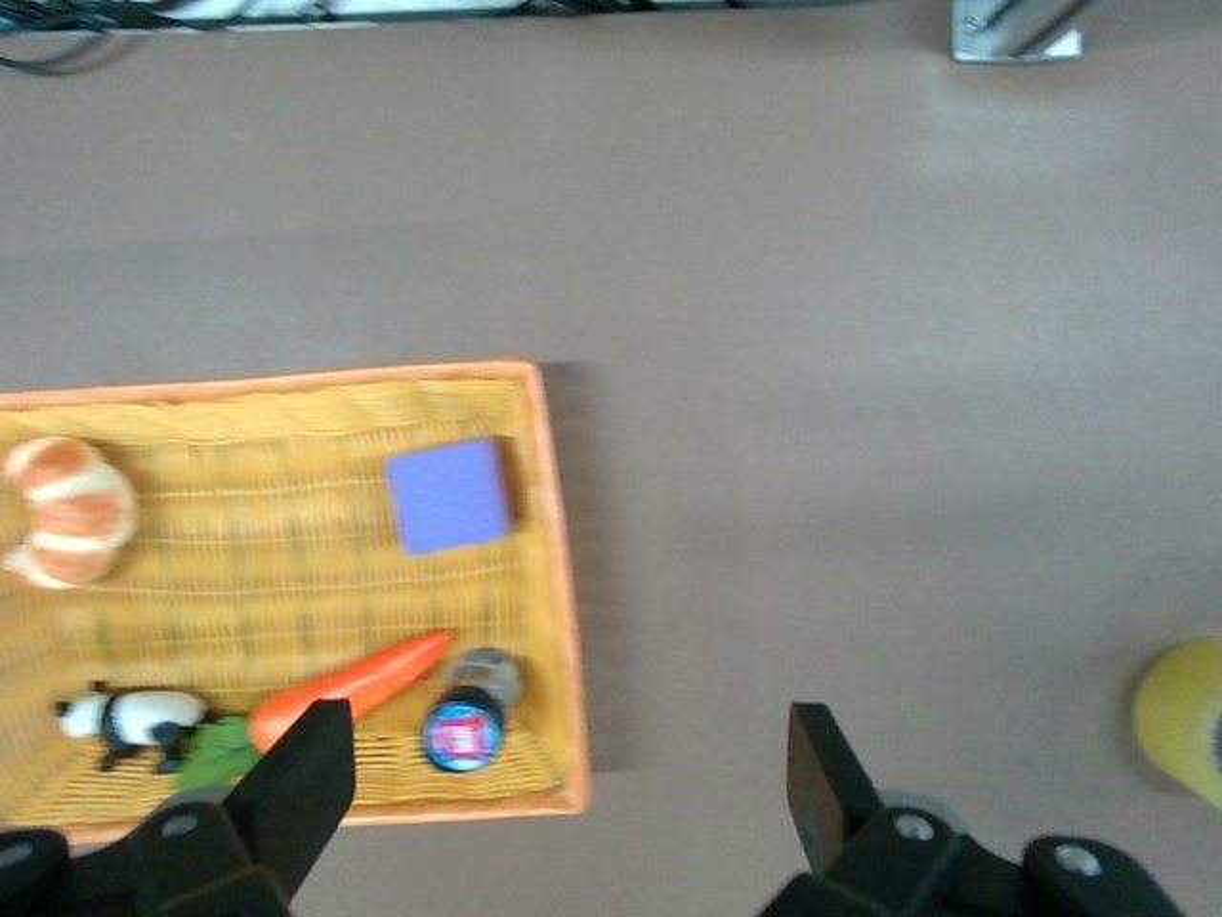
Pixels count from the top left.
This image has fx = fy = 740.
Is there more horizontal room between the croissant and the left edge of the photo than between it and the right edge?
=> No
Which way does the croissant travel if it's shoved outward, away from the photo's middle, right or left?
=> Left
